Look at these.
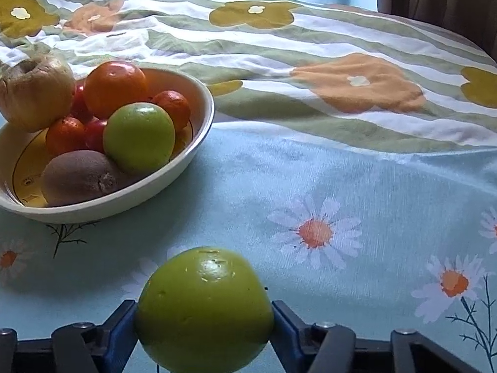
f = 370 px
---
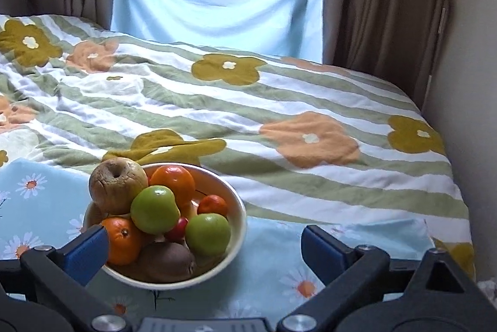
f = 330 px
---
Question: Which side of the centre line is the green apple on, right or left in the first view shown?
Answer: left

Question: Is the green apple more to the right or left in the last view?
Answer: left

